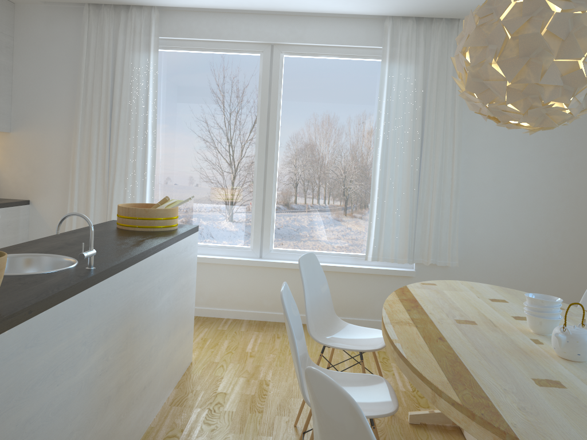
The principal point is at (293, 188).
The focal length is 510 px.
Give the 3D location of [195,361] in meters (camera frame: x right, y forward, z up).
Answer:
(-0.68, 3.53, -1.21)

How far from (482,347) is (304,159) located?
2784 mm

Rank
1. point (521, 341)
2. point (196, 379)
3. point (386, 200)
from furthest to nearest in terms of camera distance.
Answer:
point (386, 200) > point (196, 379) > point (521, 341)

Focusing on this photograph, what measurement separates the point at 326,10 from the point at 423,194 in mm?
1750

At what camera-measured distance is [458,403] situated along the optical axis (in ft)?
4.89

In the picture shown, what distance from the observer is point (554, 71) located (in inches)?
72.1

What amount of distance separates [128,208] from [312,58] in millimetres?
2246

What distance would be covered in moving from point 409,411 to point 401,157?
2.08 metres

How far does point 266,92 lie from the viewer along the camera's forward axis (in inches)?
178

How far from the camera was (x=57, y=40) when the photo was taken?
453 cm

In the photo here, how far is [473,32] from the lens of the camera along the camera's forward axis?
200 cm

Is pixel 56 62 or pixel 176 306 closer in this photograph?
pixel 176 306

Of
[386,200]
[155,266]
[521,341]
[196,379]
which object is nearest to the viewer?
[521,341]

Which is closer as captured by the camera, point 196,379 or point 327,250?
point 196,379

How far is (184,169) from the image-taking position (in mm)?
4610

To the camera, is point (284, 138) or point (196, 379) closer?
point (196, 379)

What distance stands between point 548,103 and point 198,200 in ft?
10.8

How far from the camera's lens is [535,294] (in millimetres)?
2287

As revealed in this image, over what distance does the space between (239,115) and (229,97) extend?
18 centimetres

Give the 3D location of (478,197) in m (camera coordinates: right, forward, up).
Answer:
(1.60, 4.39, -0.08)

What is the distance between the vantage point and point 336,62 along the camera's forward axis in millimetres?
4500

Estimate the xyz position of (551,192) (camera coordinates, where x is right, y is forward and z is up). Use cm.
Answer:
(222, 436, -4)

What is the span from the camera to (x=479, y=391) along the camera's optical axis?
1574 millimetres
